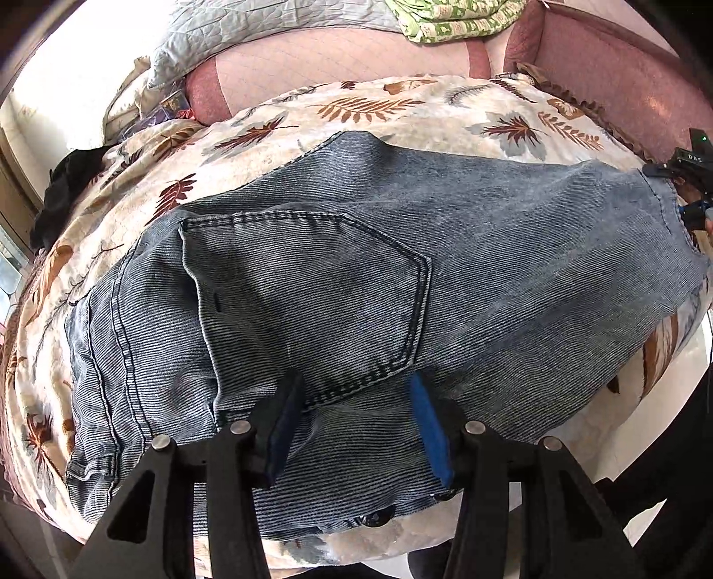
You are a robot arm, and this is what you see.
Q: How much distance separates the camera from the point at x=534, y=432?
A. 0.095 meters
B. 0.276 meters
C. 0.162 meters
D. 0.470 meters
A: A
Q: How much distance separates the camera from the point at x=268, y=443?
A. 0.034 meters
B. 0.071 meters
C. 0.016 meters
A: B
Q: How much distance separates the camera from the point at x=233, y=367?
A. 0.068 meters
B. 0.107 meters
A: B
